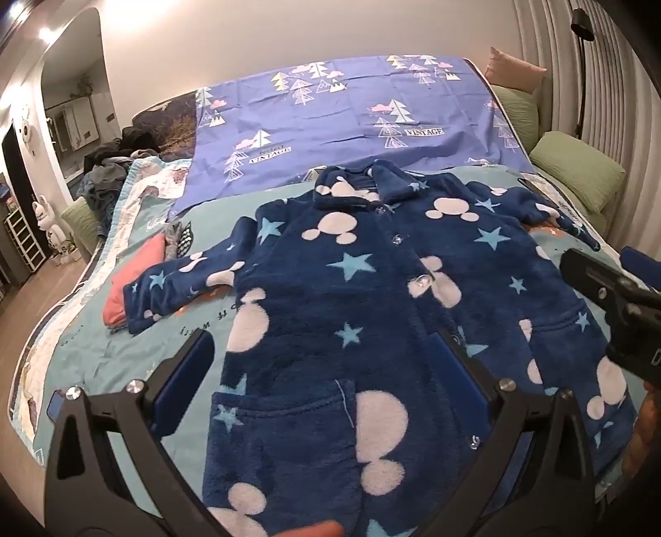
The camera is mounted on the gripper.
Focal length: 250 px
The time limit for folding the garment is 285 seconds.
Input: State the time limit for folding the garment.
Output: The time limit is 285 seconds.
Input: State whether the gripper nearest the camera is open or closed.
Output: It is open.
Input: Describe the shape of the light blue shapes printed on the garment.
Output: They are five-pointed stars.
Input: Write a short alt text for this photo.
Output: Navy patterned fleece garment spread on a bed
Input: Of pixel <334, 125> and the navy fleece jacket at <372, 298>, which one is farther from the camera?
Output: pixel <334, 125>
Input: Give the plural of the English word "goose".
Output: Geese
